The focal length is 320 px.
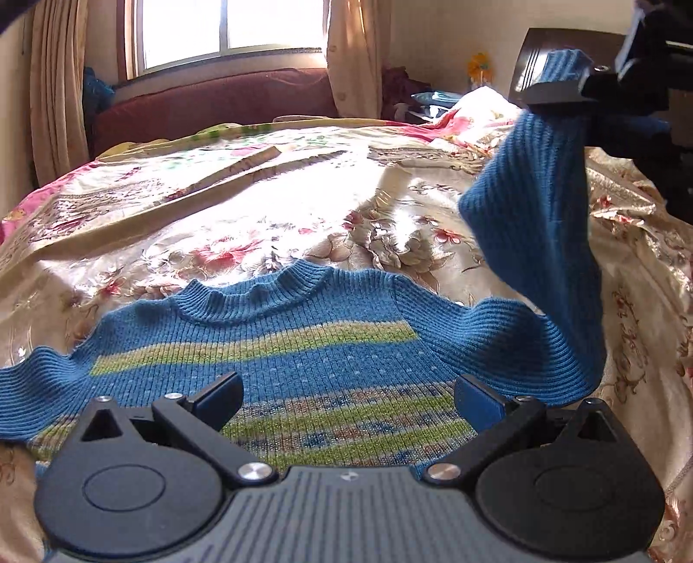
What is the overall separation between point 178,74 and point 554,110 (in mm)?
2297

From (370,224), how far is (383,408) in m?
0.25

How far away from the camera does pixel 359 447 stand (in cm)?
18.3

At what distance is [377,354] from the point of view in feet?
0.78

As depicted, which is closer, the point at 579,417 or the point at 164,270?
the point at 579,417

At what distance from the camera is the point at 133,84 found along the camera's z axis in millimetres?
1413

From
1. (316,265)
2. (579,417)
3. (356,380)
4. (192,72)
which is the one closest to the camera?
(579,417)

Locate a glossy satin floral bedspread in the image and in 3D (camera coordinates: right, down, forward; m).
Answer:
[269,208], at (-0.119, -0.139, 0.461)

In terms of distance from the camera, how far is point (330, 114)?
5.666 ft

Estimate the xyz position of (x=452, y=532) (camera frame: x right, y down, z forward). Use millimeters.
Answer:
(18, 39, 42)

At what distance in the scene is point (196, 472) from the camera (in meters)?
0.06

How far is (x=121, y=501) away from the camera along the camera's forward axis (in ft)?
0.13

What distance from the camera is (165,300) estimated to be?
0.27 metres

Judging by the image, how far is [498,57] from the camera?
46.36 inches

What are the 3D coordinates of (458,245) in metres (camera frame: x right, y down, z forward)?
(0.125, -0.063, 0.350)

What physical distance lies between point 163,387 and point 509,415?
225 millimetres

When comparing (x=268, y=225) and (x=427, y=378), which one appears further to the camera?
(x=268, y=225)

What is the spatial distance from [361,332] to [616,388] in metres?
0.23
